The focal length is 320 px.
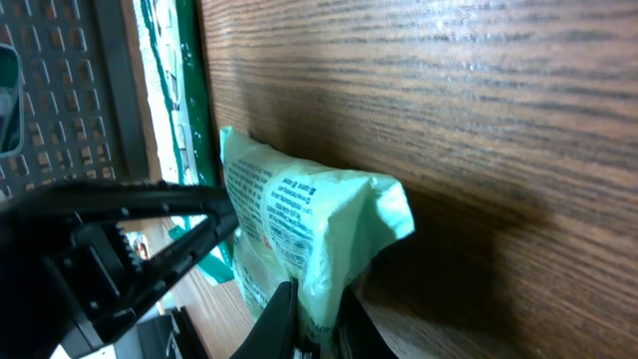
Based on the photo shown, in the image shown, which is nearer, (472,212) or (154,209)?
(472,212)

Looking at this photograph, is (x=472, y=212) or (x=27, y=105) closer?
(x=472, y=212)

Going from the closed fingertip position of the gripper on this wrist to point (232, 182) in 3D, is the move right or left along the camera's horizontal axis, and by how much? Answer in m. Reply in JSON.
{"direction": "left", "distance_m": 0.034}

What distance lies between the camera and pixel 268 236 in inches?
4.11

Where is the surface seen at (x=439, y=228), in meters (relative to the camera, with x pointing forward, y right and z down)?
(0.082, 0.031, 0.013)

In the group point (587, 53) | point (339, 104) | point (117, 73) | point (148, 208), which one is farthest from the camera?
point (117, 73)

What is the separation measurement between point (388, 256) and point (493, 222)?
0.120ft

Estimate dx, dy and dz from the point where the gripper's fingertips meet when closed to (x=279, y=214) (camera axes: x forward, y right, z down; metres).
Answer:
(0.002, -0.011, -0.024)

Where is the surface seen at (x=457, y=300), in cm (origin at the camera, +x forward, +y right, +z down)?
(8.2, 3.6, 3.1)

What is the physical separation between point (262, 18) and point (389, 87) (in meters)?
0.07

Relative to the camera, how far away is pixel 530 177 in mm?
62

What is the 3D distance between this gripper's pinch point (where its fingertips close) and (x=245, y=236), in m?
0.04

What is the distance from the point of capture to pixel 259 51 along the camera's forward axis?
0.14 m

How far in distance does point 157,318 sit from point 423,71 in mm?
550

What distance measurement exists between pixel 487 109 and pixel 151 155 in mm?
466

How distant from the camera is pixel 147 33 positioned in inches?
9.44

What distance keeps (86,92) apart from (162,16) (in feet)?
0.98

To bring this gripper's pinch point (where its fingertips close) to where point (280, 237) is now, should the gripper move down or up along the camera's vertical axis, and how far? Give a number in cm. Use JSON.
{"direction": "up", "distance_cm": 1.7}

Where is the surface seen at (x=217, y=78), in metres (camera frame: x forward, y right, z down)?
(0.184, -0.056, -0.057)

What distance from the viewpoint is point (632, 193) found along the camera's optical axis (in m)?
0.05

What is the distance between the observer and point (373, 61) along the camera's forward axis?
0.09 m

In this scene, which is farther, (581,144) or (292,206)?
(292,206)

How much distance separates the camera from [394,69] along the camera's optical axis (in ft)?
0.28

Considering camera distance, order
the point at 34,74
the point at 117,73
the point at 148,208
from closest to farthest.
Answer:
the point at 148,208, the point at 34,74, the point at 117,73

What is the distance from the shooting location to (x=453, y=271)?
8.1 centimetres

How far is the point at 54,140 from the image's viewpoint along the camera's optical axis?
0.40m
